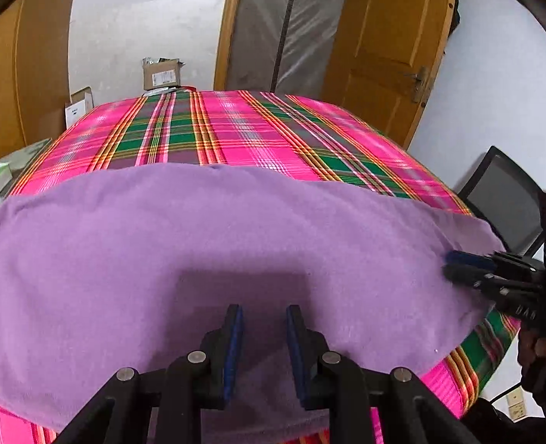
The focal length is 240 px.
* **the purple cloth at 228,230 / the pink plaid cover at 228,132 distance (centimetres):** 23.1
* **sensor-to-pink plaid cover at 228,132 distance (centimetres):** 33.9
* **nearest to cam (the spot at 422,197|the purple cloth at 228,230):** purple cloth at 228,230
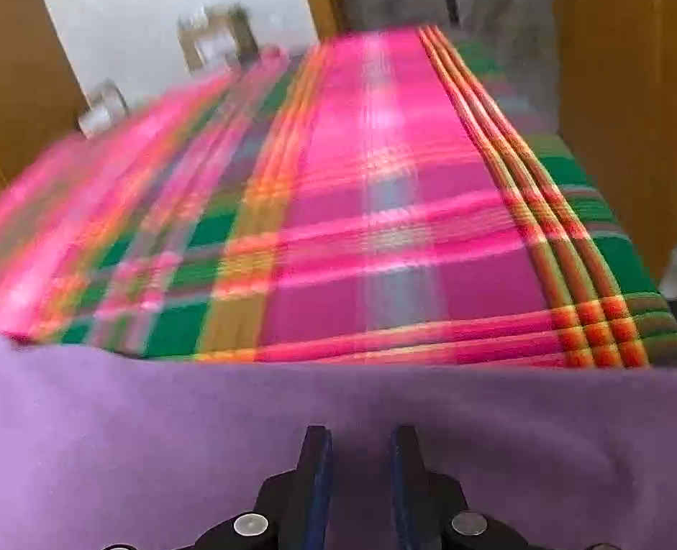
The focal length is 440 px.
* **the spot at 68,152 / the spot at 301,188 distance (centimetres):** 59.7
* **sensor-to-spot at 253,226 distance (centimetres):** 25.2
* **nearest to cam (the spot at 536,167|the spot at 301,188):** spot at 536,167
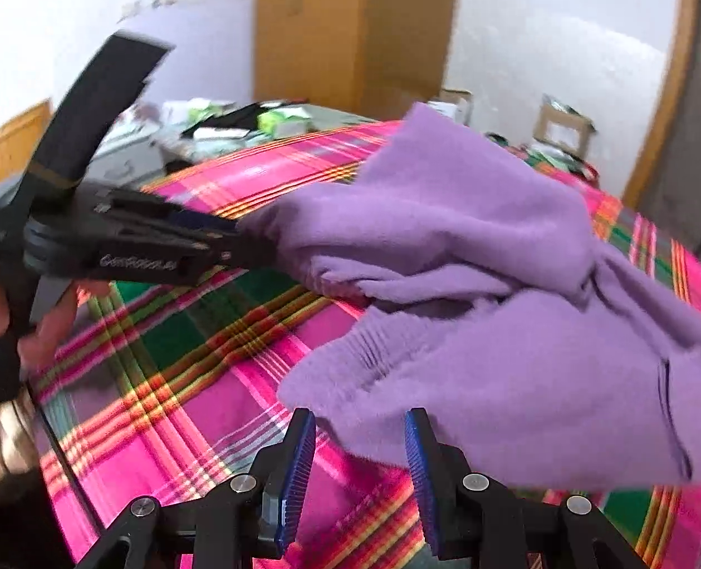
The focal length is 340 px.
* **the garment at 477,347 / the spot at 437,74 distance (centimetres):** 163.1
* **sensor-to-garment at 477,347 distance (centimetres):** 17.0
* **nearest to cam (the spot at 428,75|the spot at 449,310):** spot at 449,310
